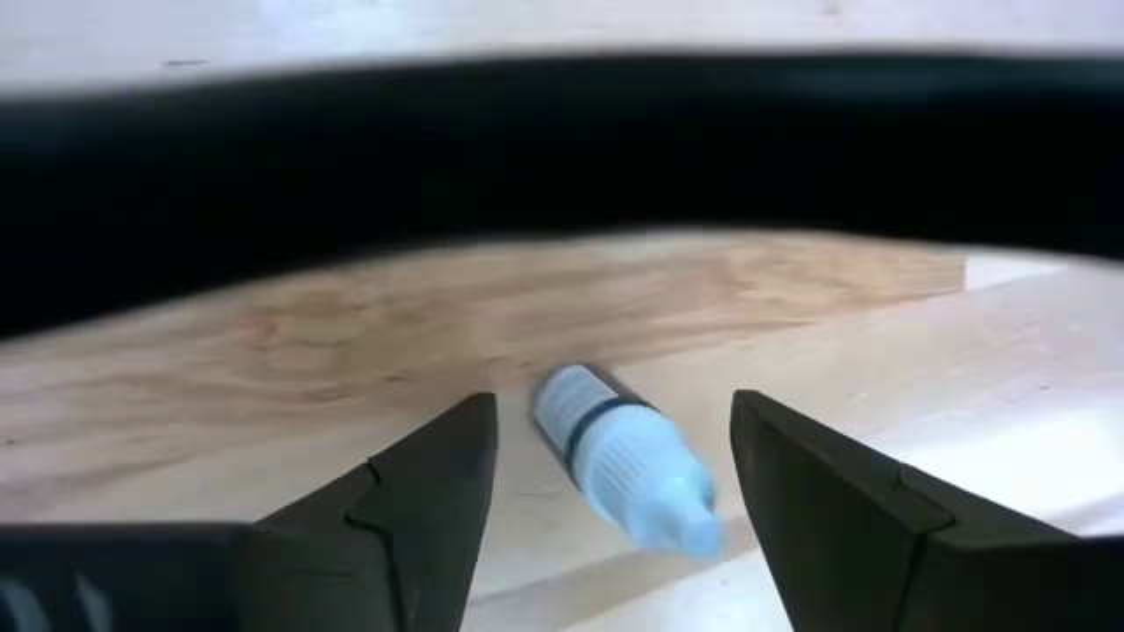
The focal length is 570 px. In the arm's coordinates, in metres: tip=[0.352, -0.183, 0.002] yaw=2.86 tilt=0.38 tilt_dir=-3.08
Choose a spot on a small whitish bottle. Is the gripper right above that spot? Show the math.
Small whitish bottle: pixel (645, 483)
Spot straight below the gripper: (619, 420)
Offset right in the picture ≈ -0.009 m (measured parallel to the ground, though from here the point appears right of the landing spot)
Offset up in the picture ≈ 0.004 m
Picture right, in the arm's axes = (cos(yaw), sin(yaw)) = (cos(2.86), sin(2.86)) = (-0.961, 0.278)
Picture up, in the arm's axes = (-sin(yaw), cos(yaw)) = (-0.278, -0.961)
Move = offset right × picture right + offset up × picture up = -0.009 × (-0.961, 0.278) + 0.004 × (-0.278, -0.961) = (0.008, -0.006) m
New position = tip + move = (0.352, -0.183) + (0.008, -0.006) = (0.360, -0.189) m
Length of the move = √(0.008² + (-0.006)²) = 0.010 m
Lined up (within 0.02 m)? 0.010 < 0.02, so yes
